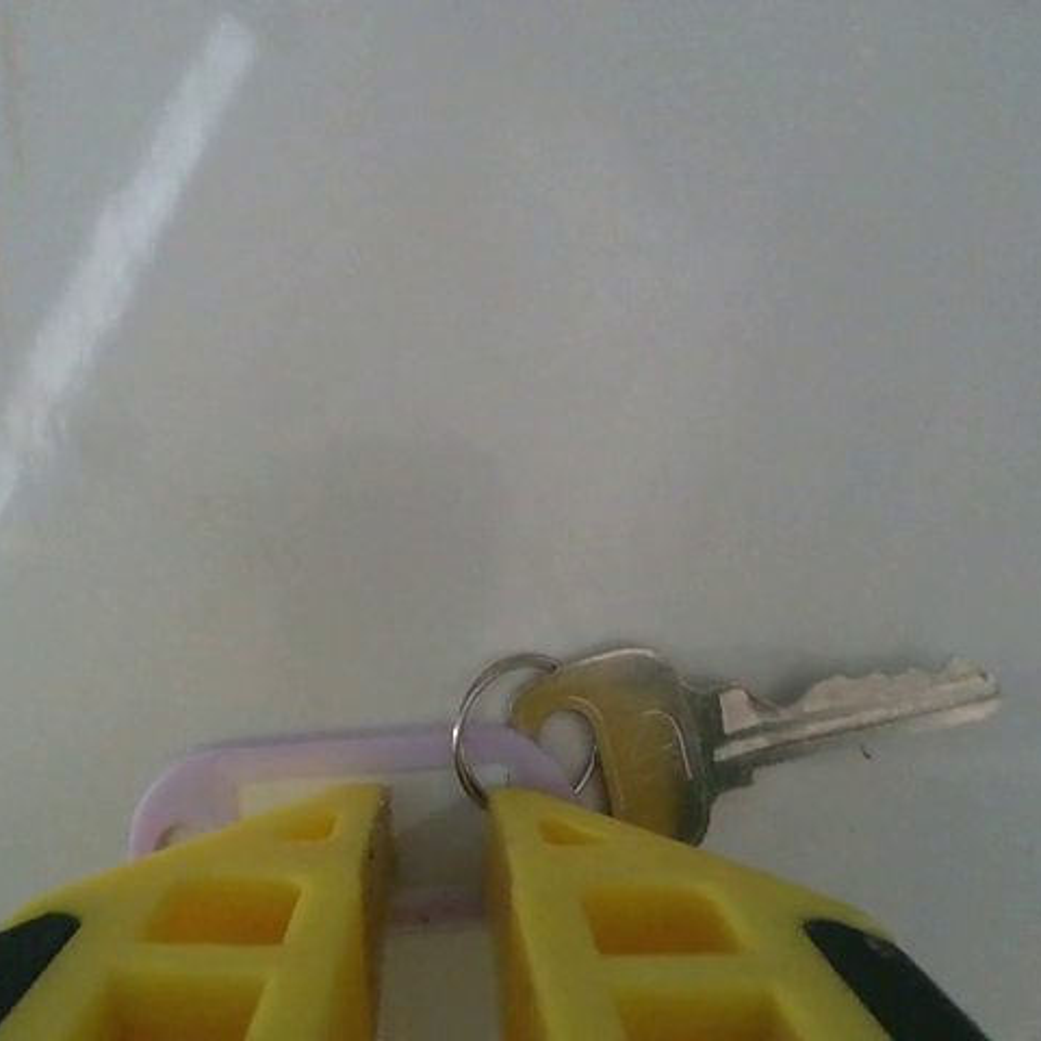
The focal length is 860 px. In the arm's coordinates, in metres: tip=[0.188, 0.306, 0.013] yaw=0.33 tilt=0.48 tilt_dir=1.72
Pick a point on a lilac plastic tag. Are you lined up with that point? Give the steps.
Lilac plastic tag: at (246, 770)
Going straight down, the gripper lands at: (437, 823)
Gap right in the picture ≈ -0.021 m
Gap up in the picture ≈ 0.006 m
Picture right, in the arm's axes = (cos(yaw), sin(yaw)) = (cos(0.33), sin(0.33)) = (0.946, 0.324)
Picture up, in the arm's axes = (-sin(yaw), cos(yaw)) = (-0.324, 0.946)
Move = gap right × picture right + gap up × picture up = -0.021 × (0.946, 0.324) + 0.006 × (-0.324, 0.946) = (-0.022, -0.001) m
Goal = tip + move = (0.188, 0.306) + (-0.022, -0.001) = (0.166, 0.305) m
Length of the move = √((-0.022)² + (-0.001)²) = 0.022 m
Lined up (within 0.02 m)? 0.022 ≥ 0.02, so no
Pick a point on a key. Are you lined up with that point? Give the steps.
Key: at (755, 712)
Going straight down, the gripper lands at: (437, 823)
Gap right in the picture ≈ 0.037 m
Gap up in the picture ≈ 0.012 m
Picture right, in the arm's axes = (cos(yaw), sin(yaw)) = (cos(0.33), sin(0.33)) = (0.946, 0.324)
Picture up, in the arm's axes = (-sin(yaw), cos(yaw)) = (-0.324, 0.946)
Move = gap right × picture right + gap up × picture up = 0.037 × (0.946, 0.324) + 0.012 × (-0.324, 0.946) = (0.031, 0.023) m
Goal = tip + move = (0.188, 0.306) + (0.031, 0.023) = (0.219, 0.329) m
Length of the move = √(0.031² + 0.023²) = 0.039 m
Lined up (within 0.02 m)? 0.039 ≥ 0.02, so no
